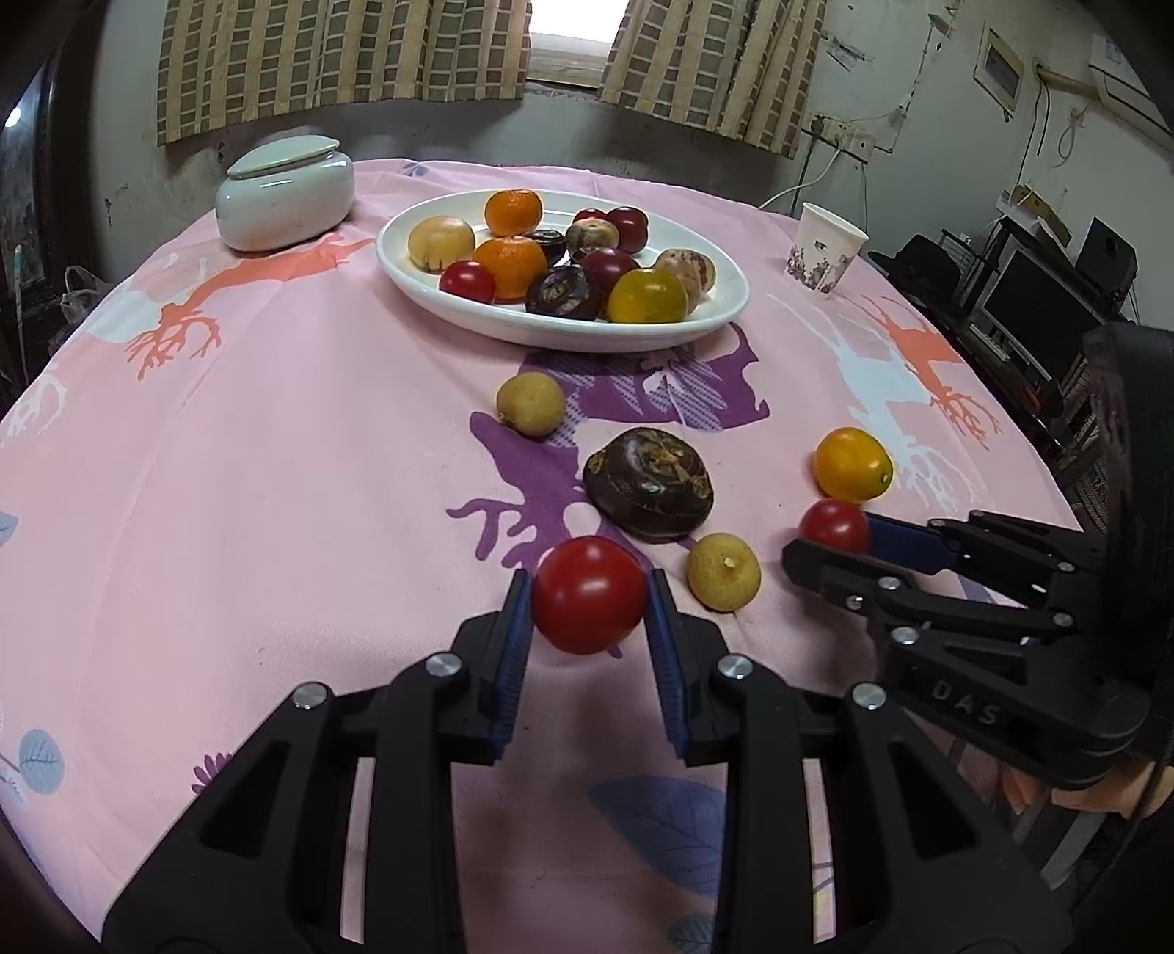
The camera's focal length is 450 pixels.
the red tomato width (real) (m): 0.029
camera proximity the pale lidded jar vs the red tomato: red tomato
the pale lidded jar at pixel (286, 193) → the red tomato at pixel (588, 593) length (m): 0.376
